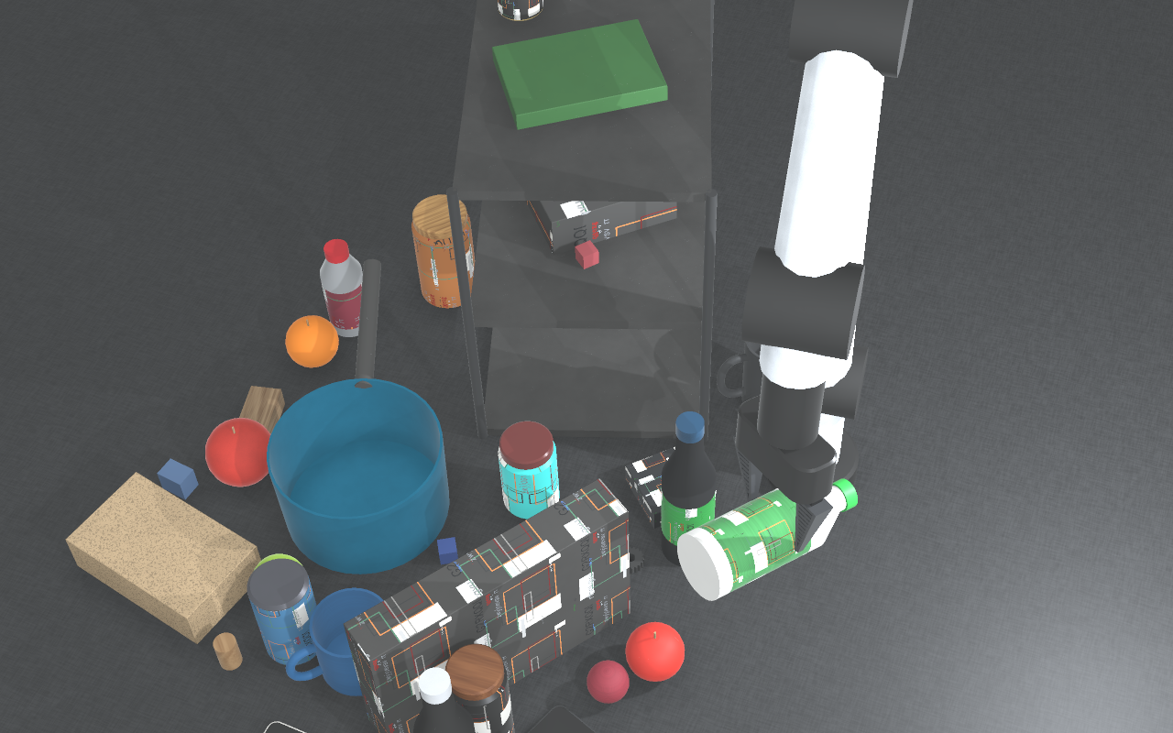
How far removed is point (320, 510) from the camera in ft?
6.662

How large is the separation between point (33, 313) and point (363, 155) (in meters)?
0.500

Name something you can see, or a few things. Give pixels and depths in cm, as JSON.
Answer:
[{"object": "jar", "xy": [440, 251], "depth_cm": 214.6}]

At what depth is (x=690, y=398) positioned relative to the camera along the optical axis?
83.09 inches

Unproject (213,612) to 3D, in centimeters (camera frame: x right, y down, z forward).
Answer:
(-41.7, 27.5, 192.4)

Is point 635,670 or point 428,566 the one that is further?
point 428,566

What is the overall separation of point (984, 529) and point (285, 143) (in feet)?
3.675

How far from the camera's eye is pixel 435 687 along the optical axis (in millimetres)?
1618

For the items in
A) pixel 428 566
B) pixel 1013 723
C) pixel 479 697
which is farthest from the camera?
pixel 428 566

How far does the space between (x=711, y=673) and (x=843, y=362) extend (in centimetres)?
36.9

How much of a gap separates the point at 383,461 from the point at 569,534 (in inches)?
15.37

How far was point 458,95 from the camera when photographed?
2.501m

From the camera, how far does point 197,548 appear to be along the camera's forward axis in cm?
193.9

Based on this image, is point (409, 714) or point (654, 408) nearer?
point (409, 714)

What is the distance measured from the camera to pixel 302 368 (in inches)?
85.72

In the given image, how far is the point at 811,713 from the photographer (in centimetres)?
184.5

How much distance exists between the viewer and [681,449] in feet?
5.996

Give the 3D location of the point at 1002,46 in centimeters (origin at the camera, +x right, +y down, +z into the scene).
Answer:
(61.2, -47.2, 253.3)
